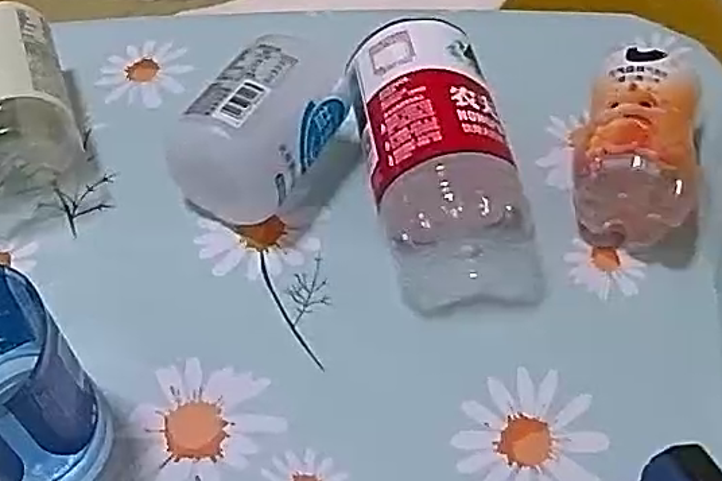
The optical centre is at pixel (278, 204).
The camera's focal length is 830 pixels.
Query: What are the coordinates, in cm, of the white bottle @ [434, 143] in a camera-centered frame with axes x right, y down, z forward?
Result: (6.3, -3.1, 33.8)
